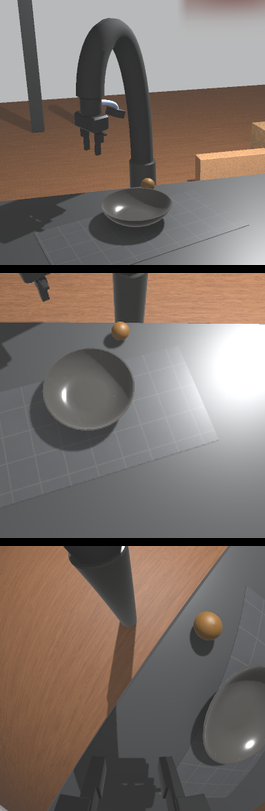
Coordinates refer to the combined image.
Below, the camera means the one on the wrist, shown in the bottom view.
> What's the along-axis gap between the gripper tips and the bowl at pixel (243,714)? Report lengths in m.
Around 0.112 metres forward.
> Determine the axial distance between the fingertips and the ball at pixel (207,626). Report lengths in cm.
Something like 8.7 centimetres.
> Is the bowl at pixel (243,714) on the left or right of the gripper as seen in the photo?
right
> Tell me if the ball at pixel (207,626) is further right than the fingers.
Yes
